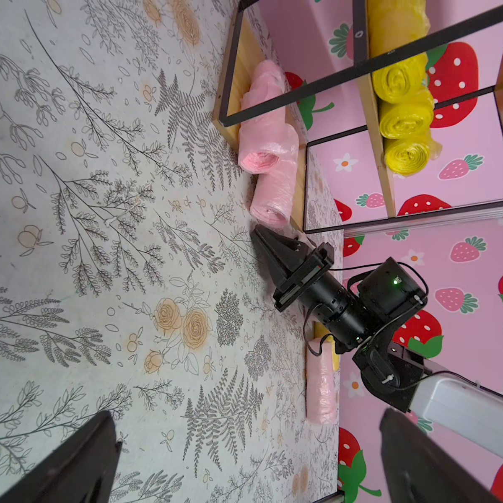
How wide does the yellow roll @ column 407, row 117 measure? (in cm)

3.7 cm

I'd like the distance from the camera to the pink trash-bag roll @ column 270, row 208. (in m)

0.388 m

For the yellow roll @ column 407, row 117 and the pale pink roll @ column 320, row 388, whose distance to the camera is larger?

The pale pink roll

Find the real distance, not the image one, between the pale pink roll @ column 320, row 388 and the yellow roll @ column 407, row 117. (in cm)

41.3 cm

